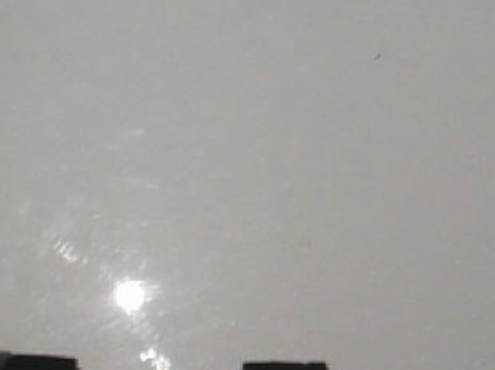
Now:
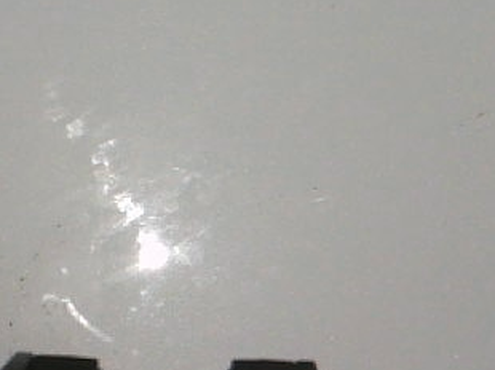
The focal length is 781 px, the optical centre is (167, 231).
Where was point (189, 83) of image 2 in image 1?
[166, 332]
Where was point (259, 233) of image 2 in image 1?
out of view
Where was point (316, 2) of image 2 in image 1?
[290, 235]
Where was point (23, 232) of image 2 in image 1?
out of view
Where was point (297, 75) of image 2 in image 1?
[273, 322]
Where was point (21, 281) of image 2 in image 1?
out of view
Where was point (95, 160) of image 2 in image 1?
out of view
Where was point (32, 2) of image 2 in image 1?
[8, 234]
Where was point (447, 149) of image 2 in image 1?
out of view
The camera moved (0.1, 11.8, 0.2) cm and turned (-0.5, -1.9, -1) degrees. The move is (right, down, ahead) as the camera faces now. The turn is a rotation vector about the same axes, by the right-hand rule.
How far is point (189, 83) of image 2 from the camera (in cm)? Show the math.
Same point in image 1: (166, 332)
Lens distortion: small
Corrected for the turn = (166, 332) rotated by (0.5, 1.9, 1) degrees = (190, 325)
Disparity in y = 325 − 83 = 242 px
Pixels from centre = 325 − 231 = 94 px
Depth = (focal length × move down − pixels from centre × move ahead) / disparity = (781 × 11.8 − 94 × 0.2) / 242 = (9215.8 − 18.8) / 242 = 9197 / 242 = 38.0 cm
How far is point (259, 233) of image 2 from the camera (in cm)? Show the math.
Same point in image 1: out of view, so can't triangulate
Estimated depth ≈ 33.3 cm
